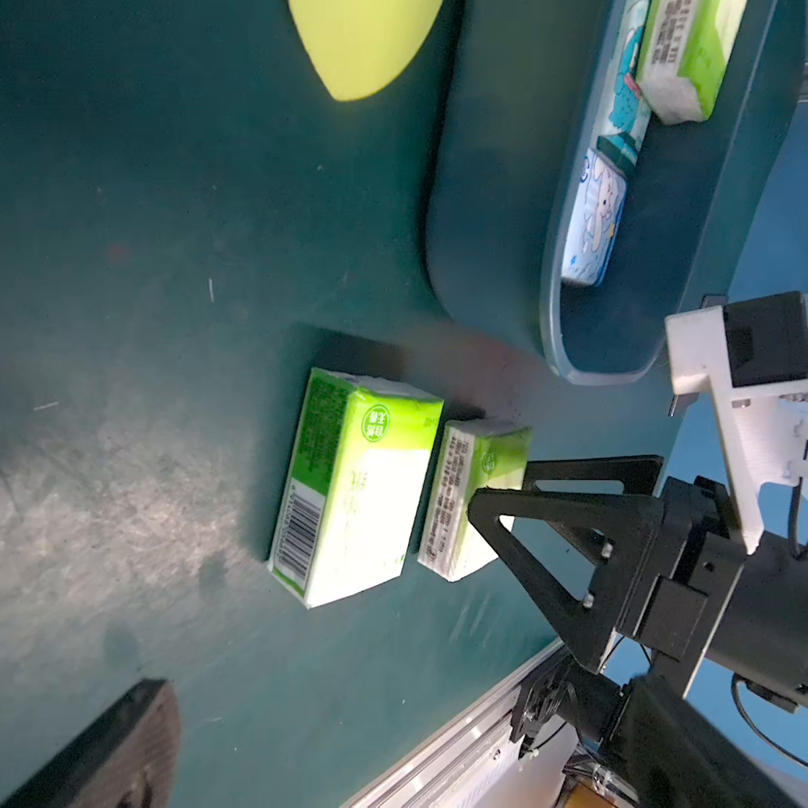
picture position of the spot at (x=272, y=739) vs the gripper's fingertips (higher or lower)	lower
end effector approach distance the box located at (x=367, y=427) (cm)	8.1
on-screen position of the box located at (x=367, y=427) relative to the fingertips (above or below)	above
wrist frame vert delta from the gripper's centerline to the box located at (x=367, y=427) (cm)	up 0.5
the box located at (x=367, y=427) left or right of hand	left
